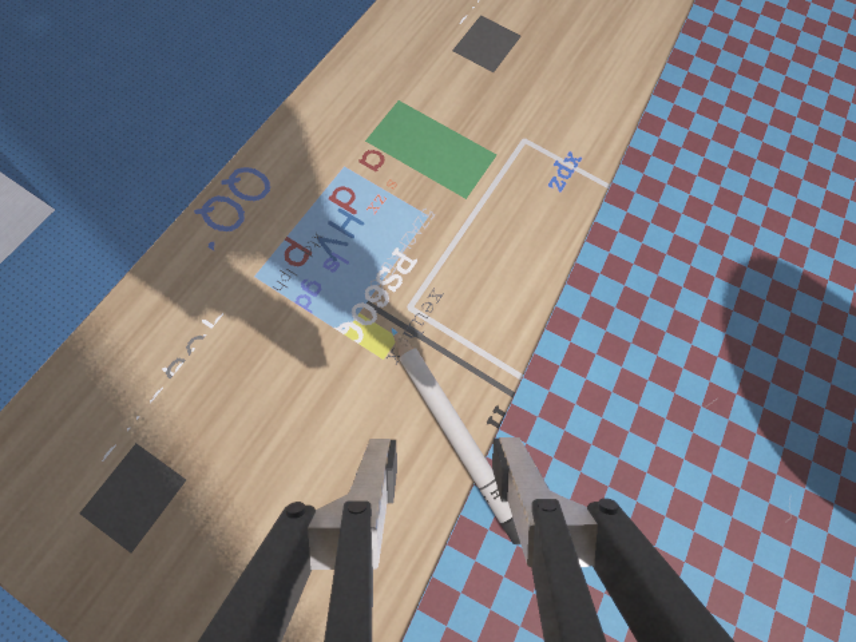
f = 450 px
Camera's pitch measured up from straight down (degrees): 17
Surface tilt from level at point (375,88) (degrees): 0
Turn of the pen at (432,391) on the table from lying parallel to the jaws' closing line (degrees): 59
